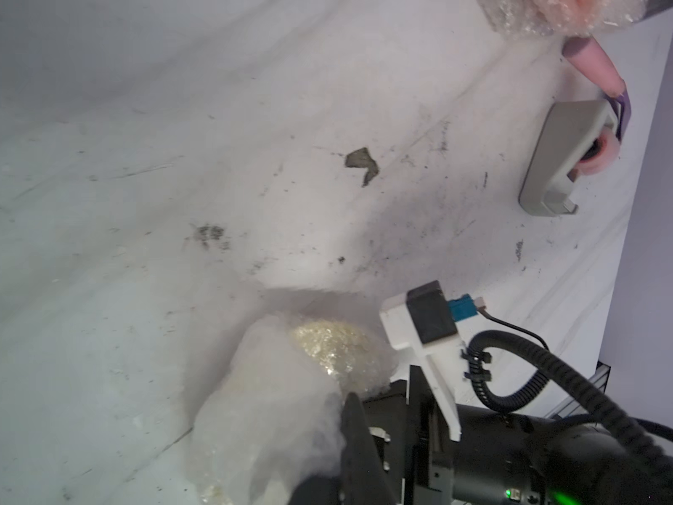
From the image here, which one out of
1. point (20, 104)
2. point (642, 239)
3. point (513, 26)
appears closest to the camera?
point (20, 104)

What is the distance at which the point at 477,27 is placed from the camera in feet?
0.77

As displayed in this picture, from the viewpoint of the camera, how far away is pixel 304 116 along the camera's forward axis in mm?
188

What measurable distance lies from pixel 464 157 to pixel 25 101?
0.962 ft

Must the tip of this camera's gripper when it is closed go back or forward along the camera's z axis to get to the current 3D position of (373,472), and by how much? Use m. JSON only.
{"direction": "back", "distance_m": 0.033}

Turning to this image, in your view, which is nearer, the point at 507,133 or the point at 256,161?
the point at 256,161

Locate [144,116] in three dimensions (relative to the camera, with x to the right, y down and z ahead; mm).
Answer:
(-101, -67, 152)

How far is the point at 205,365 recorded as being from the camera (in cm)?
19.5

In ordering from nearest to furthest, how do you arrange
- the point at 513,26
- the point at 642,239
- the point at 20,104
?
1. the point at 20,104
2. the point at 513,26
3. the point at 642,239

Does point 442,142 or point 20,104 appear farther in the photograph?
point 442,142

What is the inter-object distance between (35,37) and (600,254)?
65.3 cm

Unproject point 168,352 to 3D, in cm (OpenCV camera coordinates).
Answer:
(-10.6, 5.9, 18.3)

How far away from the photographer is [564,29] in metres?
0.24

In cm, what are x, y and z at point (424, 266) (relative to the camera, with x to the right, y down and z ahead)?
(8.5, 1.2, 26.8)

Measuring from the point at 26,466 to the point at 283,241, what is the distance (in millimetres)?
182

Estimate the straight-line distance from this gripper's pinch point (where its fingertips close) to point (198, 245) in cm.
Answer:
13.1

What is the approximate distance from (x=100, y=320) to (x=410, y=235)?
223 mm

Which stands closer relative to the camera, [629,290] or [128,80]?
[128,80]

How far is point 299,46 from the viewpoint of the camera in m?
0.18

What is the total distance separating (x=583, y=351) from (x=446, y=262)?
0.44m

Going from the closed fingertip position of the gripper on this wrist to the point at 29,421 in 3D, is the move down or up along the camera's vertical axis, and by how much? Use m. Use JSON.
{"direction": "down", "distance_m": 0.036}

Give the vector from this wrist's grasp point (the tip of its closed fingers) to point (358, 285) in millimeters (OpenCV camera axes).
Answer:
(14, -23, 141)

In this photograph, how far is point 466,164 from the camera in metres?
0.26

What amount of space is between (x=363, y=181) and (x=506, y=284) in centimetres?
24.0

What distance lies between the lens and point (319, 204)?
20.5 cm

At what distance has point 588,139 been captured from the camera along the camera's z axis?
0.909ft

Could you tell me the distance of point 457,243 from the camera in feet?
0.93
